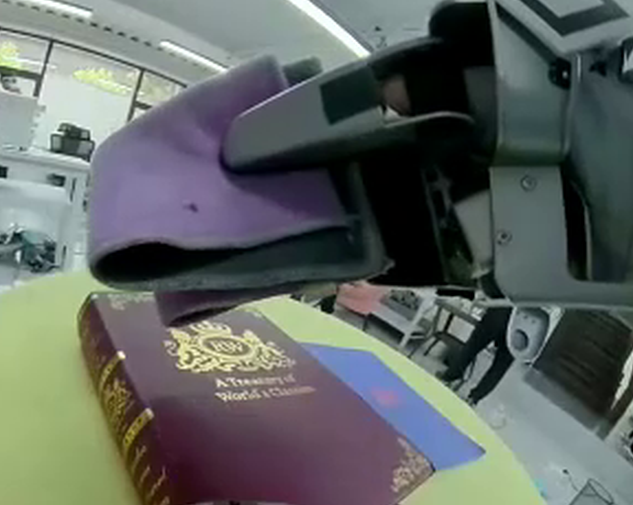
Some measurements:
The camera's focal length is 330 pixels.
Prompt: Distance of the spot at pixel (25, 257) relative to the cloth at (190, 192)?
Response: My estimate is 2670 mm.

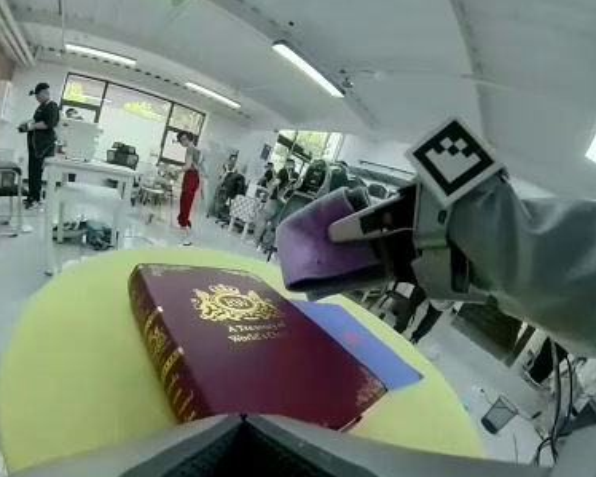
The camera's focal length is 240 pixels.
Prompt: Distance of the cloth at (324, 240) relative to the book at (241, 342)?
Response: My estimate is 183 mm.

